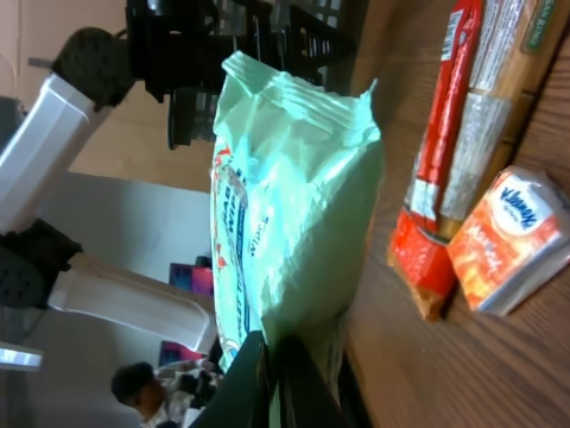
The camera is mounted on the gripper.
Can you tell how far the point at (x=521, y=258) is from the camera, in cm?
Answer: 19.6 cm
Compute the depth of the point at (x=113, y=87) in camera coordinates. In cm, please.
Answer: 38.3 cm
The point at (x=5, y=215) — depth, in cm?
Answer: 41.5 cm
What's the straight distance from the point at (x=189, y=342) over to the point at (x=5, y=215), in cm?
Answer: 25.7 cm
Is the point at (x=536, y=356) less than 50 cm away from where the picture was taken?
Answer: yes
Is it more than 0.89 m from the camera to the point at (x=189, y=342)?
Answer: no
